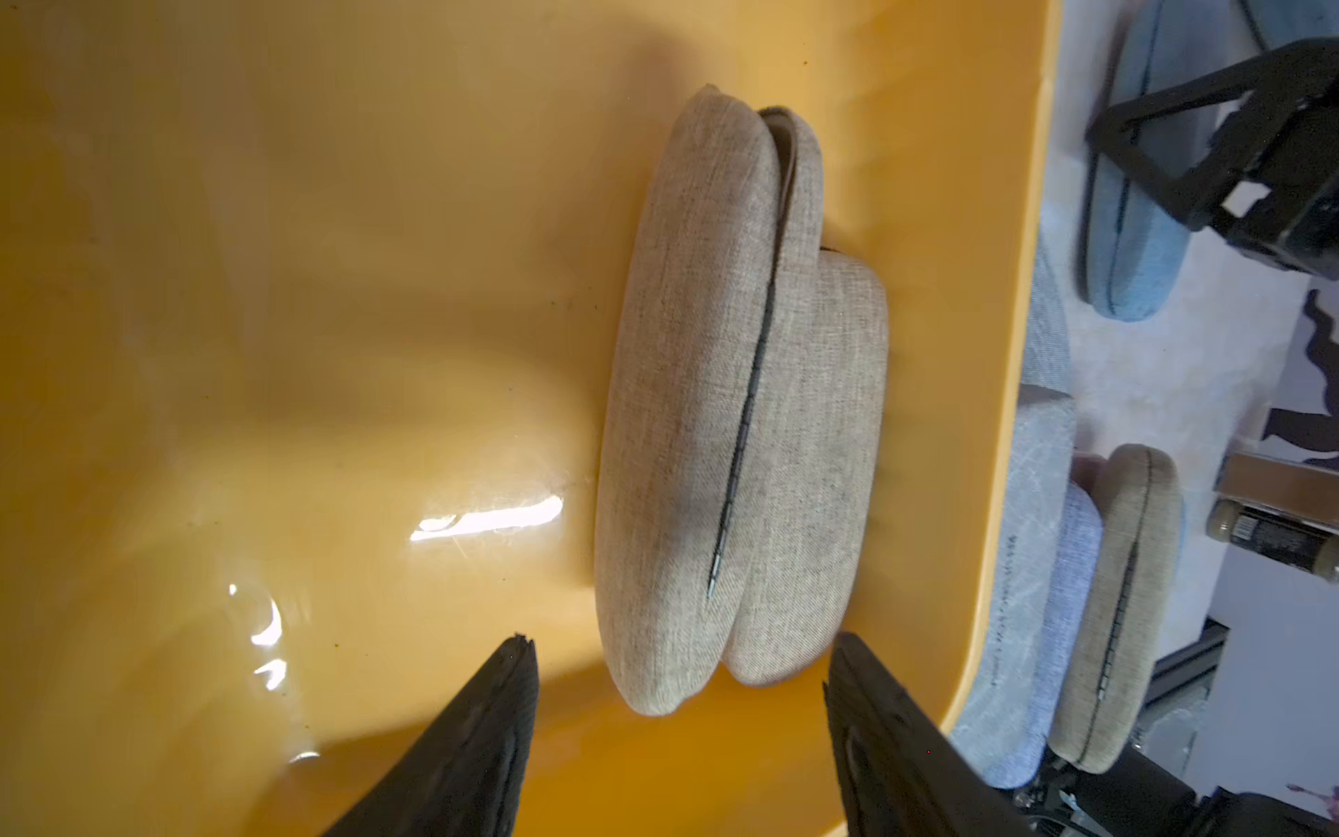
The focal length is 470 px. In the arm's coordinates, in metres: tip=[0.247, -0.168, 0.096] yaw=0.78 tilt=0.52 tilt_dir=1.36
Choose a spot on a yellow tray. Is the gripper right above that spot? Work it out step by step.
Yellow tray: pixel (323, 201)
Spot straight below the gripper: (614, 579)
Error right in the picture ≈ -0.061 m
Error up in the picture ≈ 0.093 m
Picture right, in the arm's axes = (cos(yaw), sin(yaw)) = (cos(0.78), sin(0.78)) = (0.711, 0.703)
Picture up, in the arm's axes = (-sin(yaw), cos(yaw)) = (-0.703, 0.711)
Move = error right × picture right + error up × picture up = -0.061 × (0.711, 0.703) + 0.093 × (-0.703, 0.711) = (-0.109, 0.023) m
Goal = tip + move = (0.247, -0.168) + (-0.109, 0.023) = (0.138, -0.145) m
Distance to move = √((-0.109)² + 0.023²) = 0.111 m
Lined up (within 0.02 m)? 0.111 ≥ 0.02, so no
